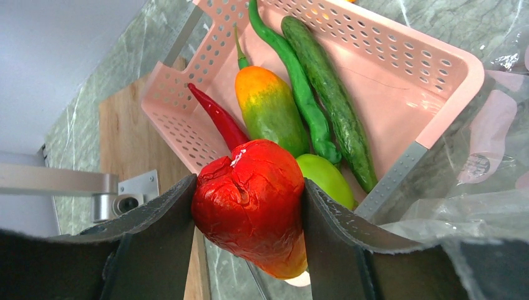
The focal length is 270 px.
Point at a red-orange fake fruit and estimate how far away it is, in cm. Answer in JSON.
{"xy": [250, 185], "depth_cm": 11.6}
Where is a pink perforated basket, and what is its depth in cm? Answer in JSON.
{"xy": [412, 77], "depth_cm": 25.1}
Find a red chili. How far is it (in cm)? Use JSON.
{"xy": [234, 135], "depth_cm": 33.6}
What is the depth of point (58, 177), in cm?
32.7
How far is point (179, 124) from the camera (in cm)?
36.6
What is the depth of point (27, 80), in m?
0.542
